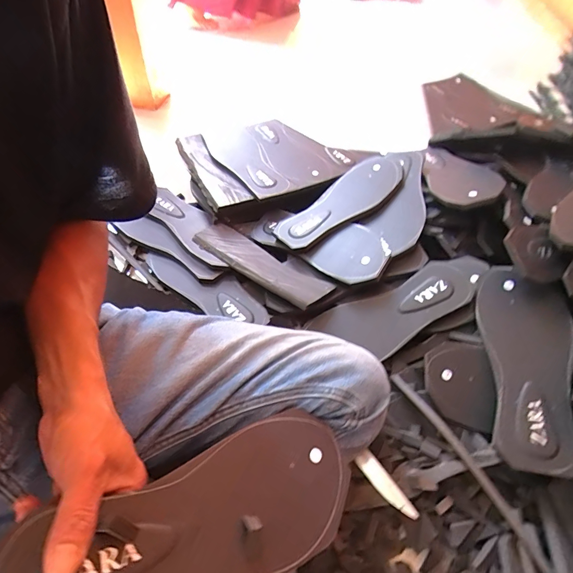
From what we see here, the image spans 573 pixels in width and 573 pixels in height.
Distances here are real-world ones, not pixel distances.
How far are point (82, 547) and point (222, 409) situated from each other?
153 mm

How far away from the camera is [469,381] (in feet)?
1.477

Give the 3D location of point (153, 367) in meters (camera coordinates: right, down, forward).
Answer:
(-0.138, 0.084, 0.376)

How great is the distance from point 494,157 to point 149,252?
0.632 meters

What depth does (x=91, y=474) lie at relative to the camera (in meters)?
0.232

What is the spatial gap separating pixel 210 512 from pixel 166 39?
1.817m

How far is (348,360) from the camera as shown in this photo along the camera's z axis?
0.371 metres

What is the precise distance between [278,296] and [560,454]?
1.229ft

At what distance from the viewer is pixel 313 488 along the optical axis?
302 millimetres

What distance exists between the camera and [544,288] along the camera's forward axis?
451mm

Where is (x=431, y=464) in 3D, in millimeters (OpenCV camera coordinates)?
(165, 203, 412)

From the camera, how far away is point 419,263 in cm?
53.4

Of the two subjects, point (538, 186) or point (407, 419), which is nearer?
point (407, 419)

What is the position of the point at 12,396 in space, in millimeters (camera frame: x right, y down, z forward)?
(-232, 93, 306)

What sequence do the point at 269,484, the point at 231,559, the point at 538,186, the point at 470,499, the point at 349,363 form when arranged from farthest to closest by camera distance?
the point at 538,186 → the point at 470,499 → the point at 349,363 → the point at 269,484 → the point at 231,559

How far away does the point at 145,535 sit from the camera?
0.240m

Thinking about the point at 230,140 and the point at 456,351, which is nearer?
the point at 456,351

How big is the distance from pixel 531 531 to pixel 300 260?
43.1 centimetres

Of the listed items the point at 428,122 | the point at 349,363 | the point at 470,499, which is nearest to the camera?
the point at 349,363

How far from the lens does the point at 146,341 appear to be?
0.387m

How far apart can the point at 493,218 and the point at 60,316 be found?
55.0 centimetres

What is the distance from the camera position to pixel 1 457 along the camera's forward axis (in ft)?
0.947

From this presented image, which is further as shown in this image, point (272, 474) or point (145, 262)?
point (145, 262)
